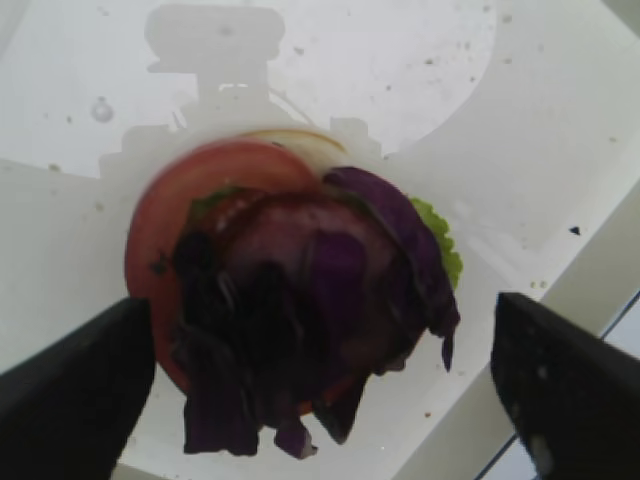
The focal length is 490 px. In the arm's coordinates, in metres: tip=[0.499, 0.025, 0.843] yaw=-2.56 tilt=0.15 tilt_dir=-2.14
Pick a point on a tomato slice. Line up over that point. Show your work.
Tomato slice: pixel (243, 162)
Where the gripper would land: (319, 312)
Offset right in the picture ≈ -0.019 m
Offset up in the picture ≈ 0.037 m
Picture right, in the arm's axes = (cos(yaw), sin(yaw)) = (cos(-2.56), sin(-2.56)) = (-0.836, -0.549)
Picture up, in the arm's axes = (-sin(yaw), cos(yaw)) = (0.549, -0.836)
Move = offset right · picture right + offset up · picture up = -0.019 · (-0.836, -0.549) + 0.037 · (0.549, -0.836) = (0.036, -0.021) m
New position = tip + move = (0.499, 0.025) + (0.036, -0.021) = (0.535, 0.004) m
Distance to move = √(0.036² + (-0.021)²) = 0.042 m
Lined up before the move (within 0.02 m)? 0.042 ≥ 0.02, so no
